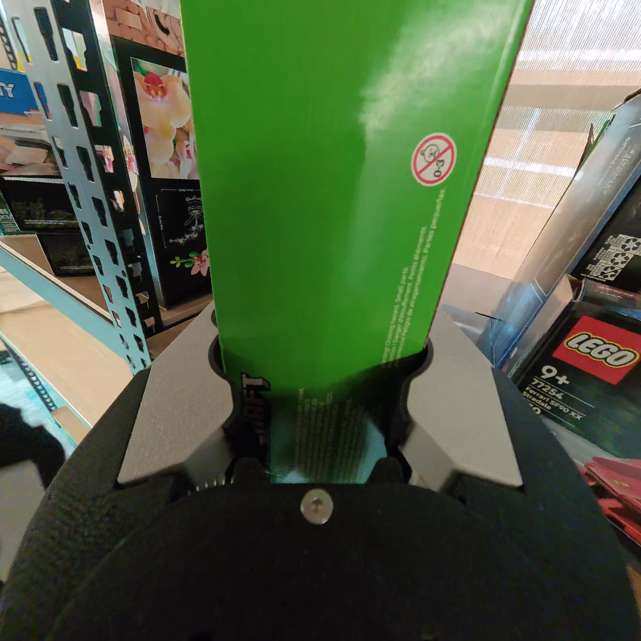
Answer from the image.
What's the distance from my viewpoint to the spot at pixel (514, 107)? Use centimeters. 50.4 centimeters
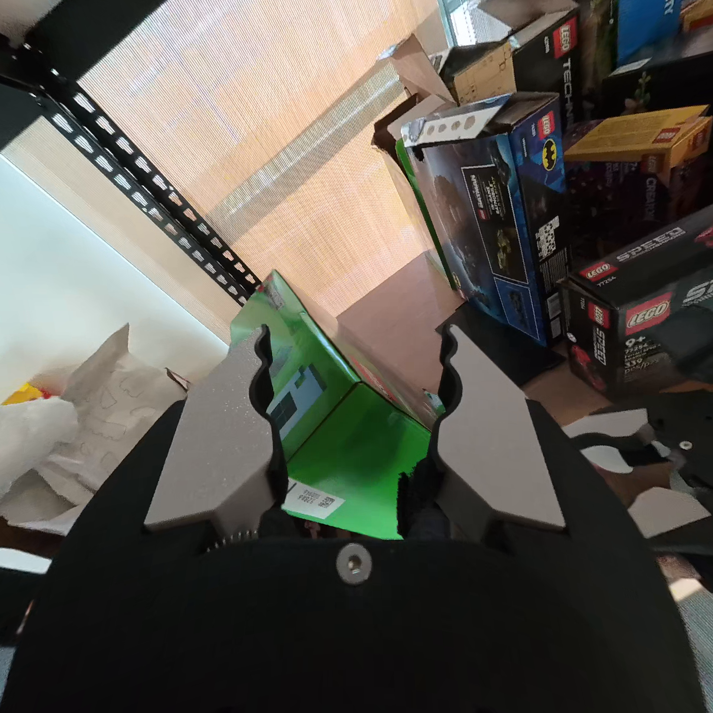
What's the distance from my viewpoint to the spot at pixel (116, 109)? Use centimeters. 45.6 centimeters
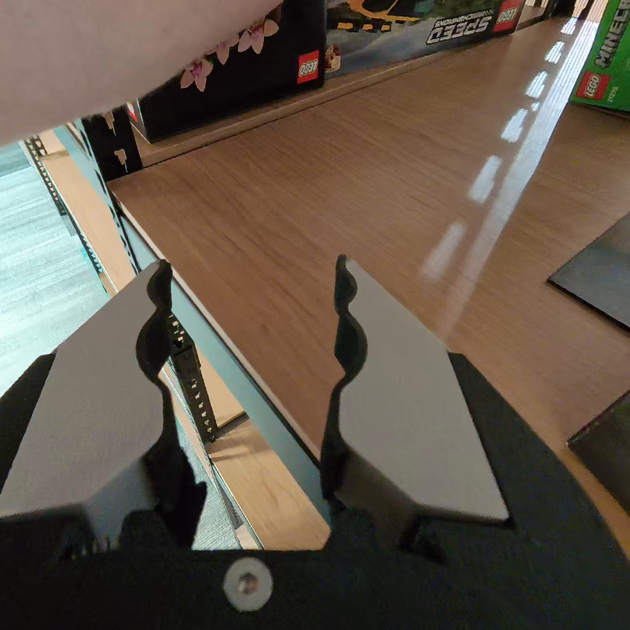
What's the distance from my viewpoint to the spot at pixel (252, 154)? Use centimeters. 32.8 centimeters
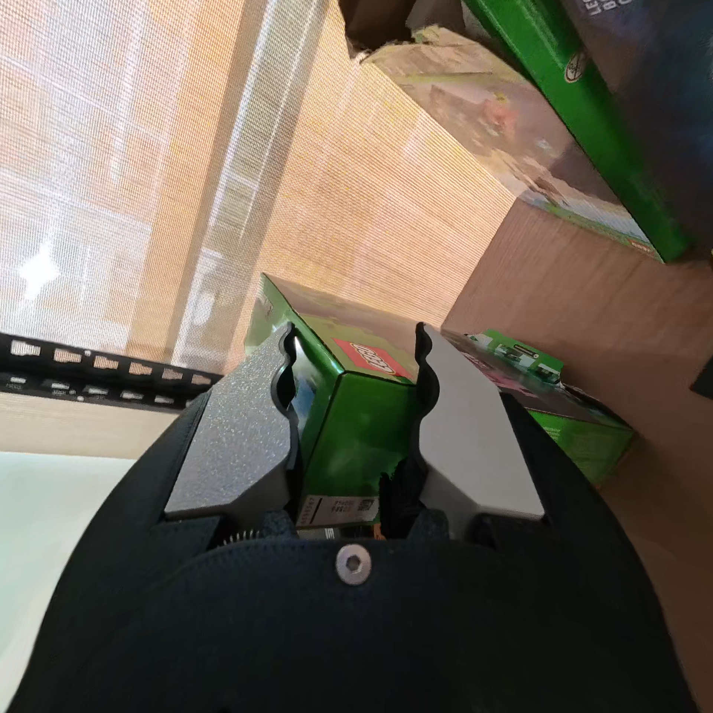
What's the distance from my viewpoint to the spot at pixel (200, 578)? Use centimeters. 4.7 centimeters
